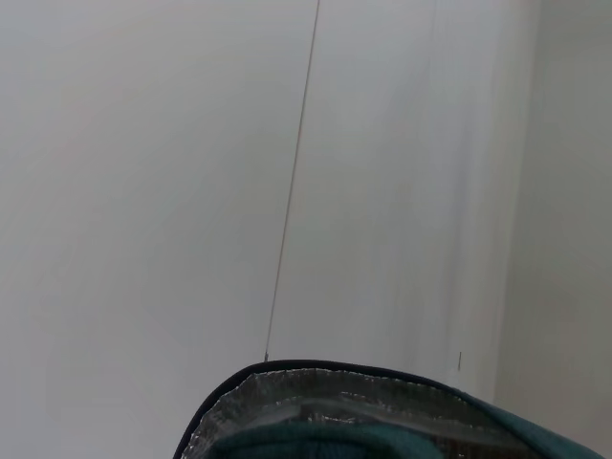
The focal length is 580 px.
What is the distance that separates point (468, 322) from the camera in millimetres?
1272

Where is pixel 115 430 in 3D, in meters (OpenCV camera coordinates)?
(-0.150, 0.161, 0.477)

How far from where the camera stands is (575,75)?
1.595 meters

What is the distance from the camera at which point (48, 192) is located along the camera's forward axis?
0.409 meters

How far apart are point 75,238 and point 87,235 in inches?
0.42

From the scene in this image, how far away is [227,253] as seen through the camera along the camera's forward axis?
0.576 metres

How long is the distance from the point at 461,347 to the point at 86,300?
960 mm

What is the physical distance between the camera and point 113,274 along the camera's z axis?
462 mm

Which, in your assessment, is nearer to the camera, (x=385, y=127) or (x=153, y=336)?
(x=153, y=336)

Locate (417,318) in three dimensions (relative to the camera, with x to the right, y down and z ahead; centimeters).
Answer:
(20.4, 15.1, 101.2)

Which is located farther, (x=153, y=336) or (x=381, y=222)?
(x=381, y=222)

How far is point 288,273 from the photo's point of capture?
668 mm

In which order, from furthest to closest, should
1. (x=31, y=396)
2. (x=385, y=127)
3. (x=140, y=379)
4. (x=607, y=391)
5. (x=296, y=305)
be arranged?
(x=607, y=391) > (x=385, y=127) > (x=296, y=305) > (x=140, y=379) > (x=31, y=396)

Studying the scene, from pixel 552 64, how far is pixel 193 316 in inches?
57.19

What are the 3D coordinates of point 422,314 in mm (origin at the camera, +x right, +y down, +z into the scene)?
(216, 145, 1028)

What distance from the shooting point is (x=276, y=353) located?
66.2 centimetres

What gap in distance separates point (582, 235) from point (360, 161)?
966 millimetres

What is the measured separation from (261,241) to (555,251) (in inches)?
45.32

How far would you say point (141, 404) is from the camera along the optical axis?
1.634 ft

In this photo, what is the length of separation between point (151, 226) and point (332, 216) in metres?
0.301

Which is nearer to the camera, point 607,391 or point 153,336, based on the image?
point 153,336

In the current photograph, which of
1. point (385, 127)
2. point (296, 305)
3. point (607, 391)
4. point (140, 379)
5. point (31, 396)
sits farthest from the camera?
point (607, 391)

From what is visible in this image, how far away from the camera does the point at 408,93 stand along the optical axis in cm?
91.3
